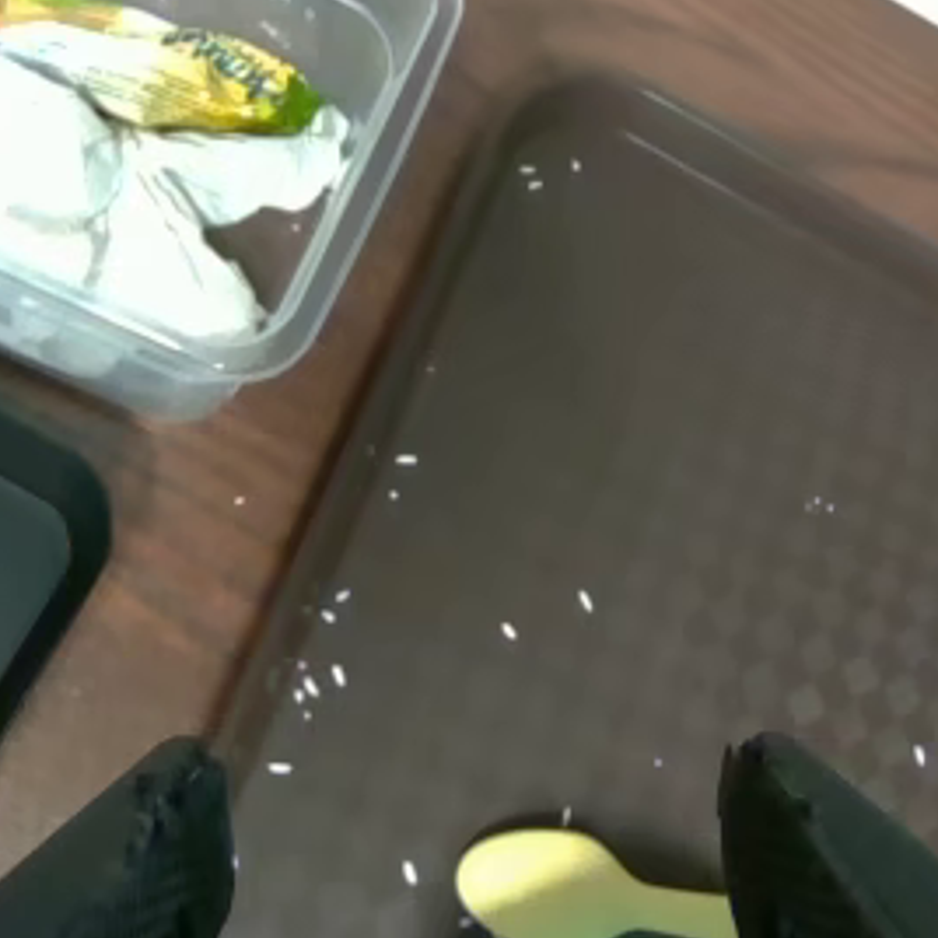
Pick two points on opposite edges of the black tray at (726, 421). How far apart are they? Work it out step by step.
True size ≈ 26.1 cm
Edges: (688, 881), (707, 122)
Apparent size = √((707 − 688)² + (881 − 122)²) = 759 px
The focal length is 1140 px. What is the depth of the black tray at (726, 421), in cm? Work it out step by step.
Depth = focal length × true size / apparent size = 1140 × 26.1 / 759 = 39.2 cm
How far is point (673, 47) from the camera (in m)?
0.44
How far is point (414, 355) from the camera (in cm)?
36.6
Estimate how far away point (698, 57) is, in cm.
43.9
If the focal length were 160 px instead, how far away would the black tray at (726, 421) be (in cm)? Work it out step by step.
Depth = focal length × true size / apparent size = 160 × 26.1 / 759 = 5.5 cm
